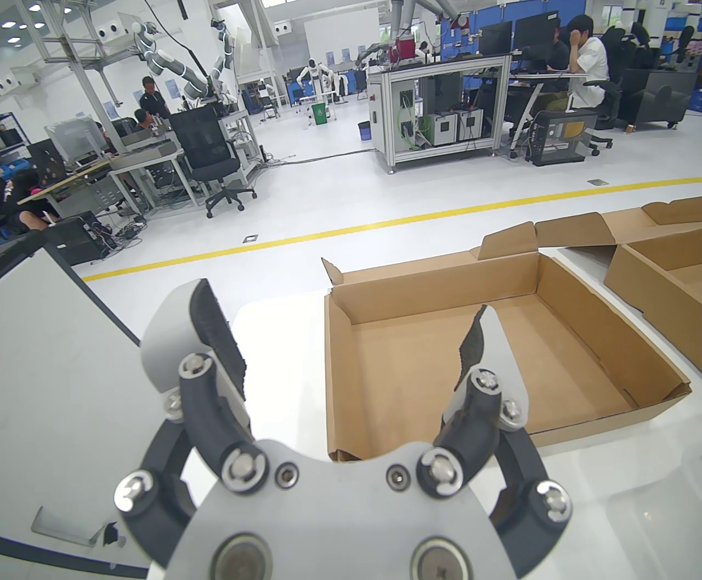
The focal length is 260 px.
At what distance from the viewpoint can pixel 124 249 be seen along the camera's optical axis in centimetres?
266.5

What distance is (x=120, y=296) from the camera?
1.996 m

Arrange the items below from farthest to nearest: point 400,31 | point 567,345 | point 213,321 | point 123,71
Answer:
point 123,71
point 400,31
point 567,345
point 213,321

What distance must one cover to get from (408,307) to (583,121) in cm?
329.6

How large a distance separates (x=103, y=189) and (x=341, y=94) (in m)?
5.288

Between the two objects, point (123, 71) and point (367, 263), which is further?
point (123, 71)

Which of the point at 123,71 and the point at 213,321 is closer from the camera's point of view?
the point at 213,321

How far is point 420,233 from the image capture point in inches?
76.82

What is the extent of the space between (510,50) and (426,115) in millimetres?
1000

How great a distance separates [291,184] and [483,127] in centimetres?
232.2

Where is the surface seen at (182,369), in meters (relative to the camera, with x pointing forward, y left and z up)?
(0.085, 0.053, -0.025)

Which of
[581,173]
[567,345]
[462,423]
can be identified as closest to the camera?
[462,423]

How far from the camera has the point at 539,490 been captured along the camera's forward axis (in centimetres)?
6.3

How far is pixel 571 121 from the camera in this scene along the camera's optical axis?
7.422 feet

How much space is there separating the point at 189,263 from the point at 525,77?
347.4 centimetres

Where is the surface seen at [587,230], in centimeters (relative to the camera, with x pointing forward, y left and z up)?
(40.1, -39.6, 10.2)

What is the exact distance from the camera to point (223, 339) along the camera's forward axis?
10.6 centimetres

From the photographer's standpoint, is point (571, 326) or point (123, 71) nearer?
point (571, 326)

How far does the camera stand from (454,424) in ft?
0.249

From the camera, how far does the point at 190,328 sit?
0.089 metres

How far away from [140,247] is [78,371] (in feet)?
9.424

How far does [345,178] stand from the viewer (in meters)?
3.094

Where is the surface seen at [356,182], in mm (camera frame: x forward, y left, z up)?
(2950, -156, 1265)
